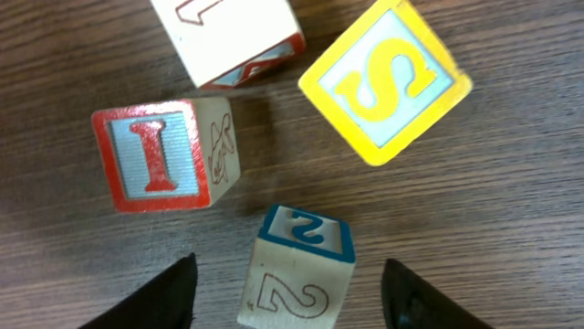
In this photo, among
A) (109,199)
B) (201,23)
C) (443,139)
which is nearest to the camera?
(201,23)

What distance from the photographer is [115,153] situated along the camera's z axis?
81 mm

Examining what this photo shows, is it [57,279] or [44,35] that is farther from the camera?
[57,279]

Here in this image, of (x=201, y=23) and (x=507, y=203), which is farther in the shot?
(x=507, y=203)

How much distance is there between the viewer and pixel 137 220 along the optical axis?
4.71 inches

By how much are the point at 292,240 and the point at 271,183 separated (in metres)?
0.028

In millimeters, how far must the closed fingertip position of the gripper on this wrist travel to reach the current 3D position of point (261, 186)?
32

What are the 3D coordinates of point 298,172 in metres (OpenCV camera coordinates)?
(0.003, 0.003, 0.107)

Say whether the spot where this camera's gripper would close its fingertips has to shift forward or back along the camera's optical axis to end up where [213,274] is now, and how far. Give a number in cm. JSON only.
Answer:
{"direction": "forward", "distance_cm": 2.7}

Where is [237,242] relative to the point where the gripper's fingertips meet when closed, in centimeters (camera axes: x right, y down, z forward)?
(-2.0, -0.4, 2.2)

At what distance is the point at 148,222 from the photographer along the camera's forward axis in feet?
0.391

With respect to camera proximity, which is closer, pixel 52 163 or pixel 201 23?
pixel 201 23

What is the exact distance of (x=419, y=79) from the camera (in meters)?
0.067

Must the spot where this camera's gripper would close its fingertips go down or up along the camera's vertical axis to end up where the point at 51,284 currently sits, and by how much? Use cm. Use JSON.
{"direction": "down", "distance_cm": 2.0}

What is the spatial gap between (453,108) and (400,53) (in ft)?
0.137

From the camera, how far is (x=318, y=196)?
108 millimetres

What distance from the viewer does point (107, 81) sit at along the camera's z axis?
10.7cm

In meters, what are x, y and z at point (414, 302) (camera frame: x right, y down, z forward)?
(0.030, 0.033, 0.071)

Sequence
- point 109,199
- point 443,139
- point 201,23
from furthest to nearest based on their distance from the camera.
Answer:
1. point 109,199
2. point 443,139
3. point 201,23

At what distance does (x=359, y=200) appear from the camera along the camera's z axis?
107 millimetres

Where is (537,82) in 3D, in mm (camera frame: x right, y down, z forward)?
(77, -25, 91)

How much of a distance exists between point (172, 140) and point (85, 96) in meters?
0.058

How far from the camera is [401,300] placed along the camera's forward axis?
0.079m

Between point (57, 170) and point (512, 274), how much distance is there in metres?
0.179

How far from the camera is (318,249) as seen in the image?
85mm

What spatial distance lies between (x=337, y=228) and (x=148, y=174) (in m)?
0.060

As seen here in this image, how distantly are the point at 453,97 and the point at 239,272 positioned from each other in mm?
98
